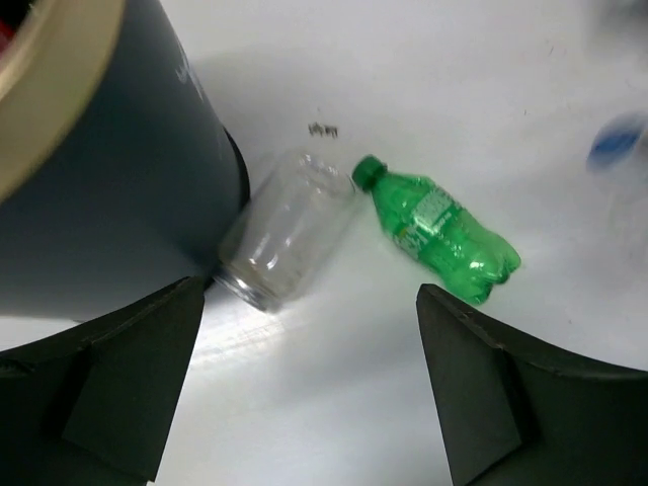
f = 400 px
**Question:** What distance separates the point at column 259, row 318 from the camera? Round it. Spell it out.
**Answer:** Thirty-five centimetres.

**Question:** Depth reading at the point at column 275, row 443? Round it. Spell it out.
**Answer:** Thirty-three centimetres.

**Question:** need distance the point at column 350, row 154 to the point at column 206, row 214
Round it. Spell it out.
**Answer:** Sixteen centimetres.

**Question:** what depth is the point at column 206, row 214 at
Round it. Spell it out.
**Answer:** Twenty-nine centimetres.

**Question:** How far does the point at column 275, row 443 sit from the point at column 259, row 318? Round it. Spell it out.
**Answer:** Eleven centimetres.

